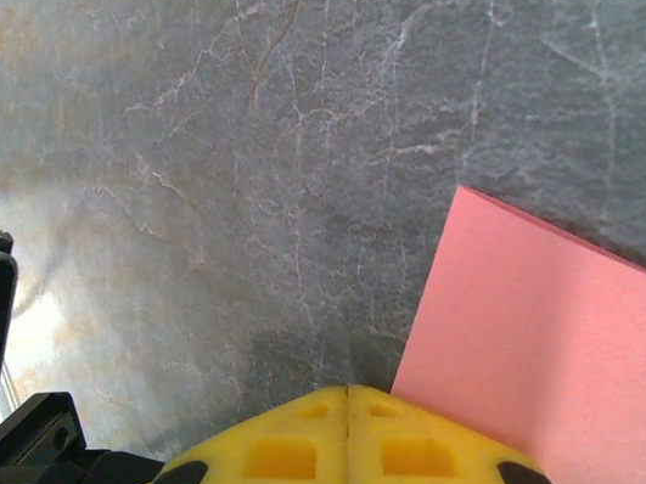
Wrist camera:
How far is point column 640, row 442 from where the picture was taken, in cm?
5.6
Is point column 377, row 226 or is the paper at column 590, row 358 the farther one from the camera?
point column 377, row 226
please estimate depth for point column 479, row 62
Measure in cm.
6.8
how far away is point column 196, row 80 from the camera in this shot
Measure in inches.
5.3
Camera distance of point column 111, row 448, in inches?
9.5
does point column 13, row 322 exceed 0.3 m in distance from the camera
yes
